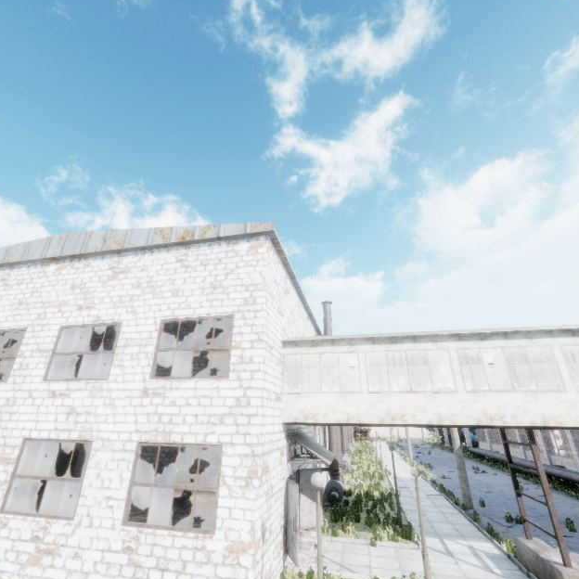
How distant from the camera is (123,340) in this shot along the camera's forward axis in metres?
10.8

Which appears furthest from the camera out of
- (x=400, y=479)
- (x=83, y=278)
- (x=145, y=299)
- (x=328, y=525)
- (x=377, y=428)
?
(x=377, y=428)

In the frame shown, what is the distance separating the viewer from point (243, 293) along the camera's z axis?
10.5m

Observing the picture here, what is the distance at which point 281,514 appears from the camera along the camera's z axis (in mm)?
10150

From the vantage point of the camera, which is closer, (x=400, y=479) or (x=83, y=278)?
(x=83, y=278)

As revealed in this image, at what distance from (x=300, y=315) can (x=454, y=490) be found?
1809cm

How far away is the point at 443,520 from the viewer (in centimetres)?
1527

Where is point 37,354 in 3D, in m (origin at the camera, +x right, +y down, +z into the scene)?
(-9.74, 2.54, 11.43)

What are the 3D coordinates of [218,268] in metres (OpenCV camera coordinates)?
(-2.69, -0.78, 11.19)

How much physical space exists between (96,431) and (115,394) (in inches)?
47.3

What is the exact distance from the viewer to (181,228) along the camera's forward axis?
1200cm

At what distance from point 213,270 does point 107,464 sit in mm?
7029

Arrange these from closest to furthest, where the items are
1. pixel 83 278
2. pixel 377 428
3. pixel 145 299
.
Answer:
pixel 145 299, pixel 83 278, pixel 377 428

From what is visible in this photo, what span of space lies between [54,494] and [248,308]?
13.5 m

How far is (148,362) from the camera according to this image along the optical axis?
405 inches

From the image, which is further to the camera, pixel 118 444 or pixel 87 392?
pixel 87 392

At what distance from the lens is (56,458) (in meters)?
19.4

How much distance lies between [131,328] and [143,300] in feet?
3.78

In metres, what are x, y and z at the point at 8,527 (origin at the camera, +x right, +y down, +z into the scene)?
(-8.60, 7.29, 9.09)

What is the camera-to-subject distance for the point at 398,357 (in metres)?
14.4

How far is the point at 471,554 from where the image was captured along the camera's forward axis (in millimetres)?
11400

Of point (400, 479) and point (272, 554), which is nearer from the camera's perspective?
point (272, 554)

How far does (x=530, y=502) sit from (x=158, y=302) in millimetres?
25003
